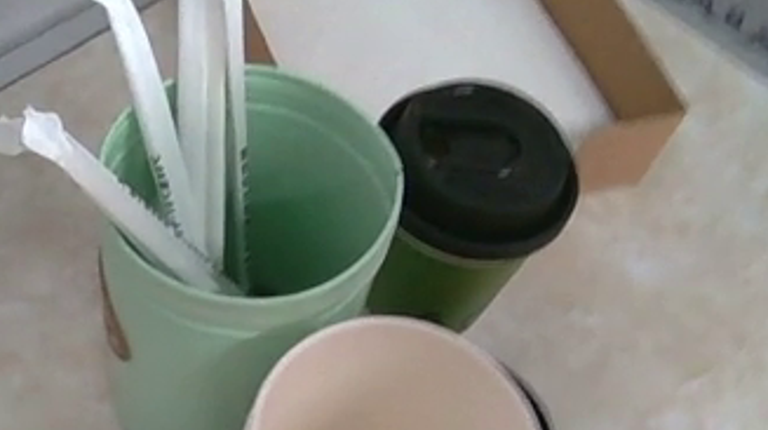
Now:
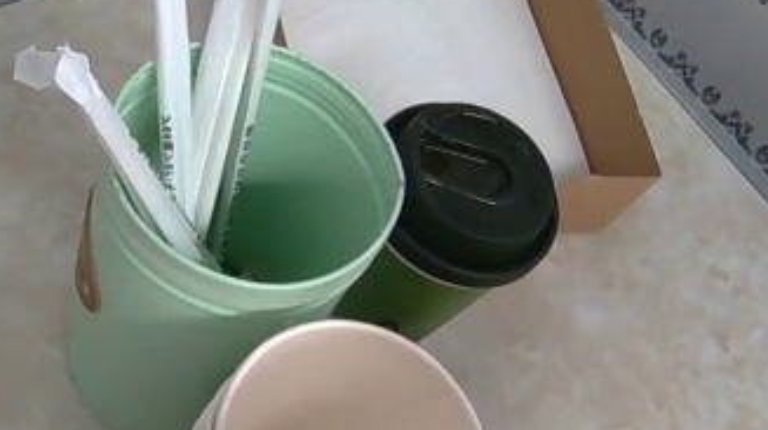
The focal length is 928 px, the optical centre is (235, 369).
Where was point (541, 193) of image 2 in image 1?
[553, 152]
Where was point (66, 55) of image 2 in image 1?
[31, 116]
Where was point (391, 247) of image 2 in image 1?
[407, 237]
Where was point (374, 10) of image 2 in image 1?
[363, 13]
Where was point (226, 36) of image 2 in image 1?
[197, 67]
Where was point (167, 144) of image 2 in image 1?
[163, 183]
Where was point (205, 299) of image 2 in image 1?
[225, 326]
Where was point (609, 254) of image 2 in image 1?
[653, 202]
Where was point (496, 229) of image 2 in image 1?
[513, 197]
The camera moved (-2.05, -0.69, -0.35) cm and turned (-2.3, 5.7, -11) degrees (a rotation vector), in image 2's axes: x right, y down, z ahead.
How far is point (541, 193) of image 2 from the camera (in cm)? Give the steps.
Same point in image 1: (553, 152)
Lens distortion: small
With the camera's turn undone = (553, 152) rotated by (2.3, -5.7, 11) degrees = (494, 175)
Parallax in x = 494 - 541 = -47 px
Pixels from centre = 494 - 235 = 259 px
Depth = (focal length * move right - pixels from centre * move ahead) / parallax = (928 * (-2.05) - 259 * (-0.35)) / (-47) = (-1902.4 - (-90.65)) / (-47) = -1811.75 / (-47) = 38.5 cm
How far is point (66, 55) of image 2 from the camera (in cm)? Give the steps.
Same point in image 1: (31, 116)
Lens distortion: small
With the camera's turn undone = (31, 116) rotated by (2.3, -5.7, 11) degrees = (-13, 24)
Parallax in x = -13 - 66 = -79 px
Pixels from centre = -13 - 235 = -248 px
Depth = (focal length * move right - pixels from centre * move ahead) / parallax = (928 * (-2.05) - (-248) * (-0.35)) / (-79) = (-1902.4 - 86.8) / (-79) = -1989.2 / (-79) = 25.2 cm
